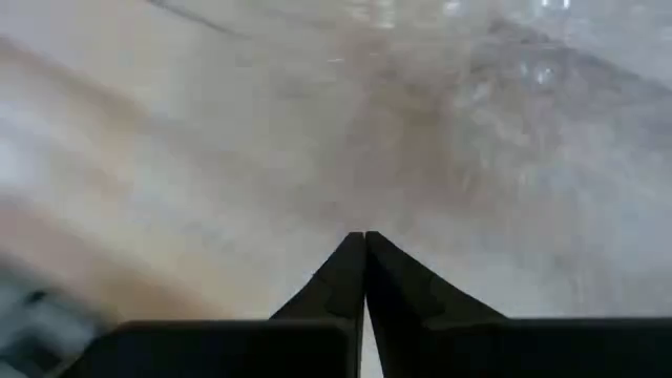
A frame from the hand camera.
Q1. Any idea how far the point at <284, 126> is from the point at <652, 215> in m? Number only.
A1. 0.140

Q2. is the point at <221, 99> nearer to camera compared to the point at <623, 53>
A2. No.

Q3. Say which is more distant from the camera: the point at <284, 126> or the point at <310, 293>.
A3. point at <284, 126>

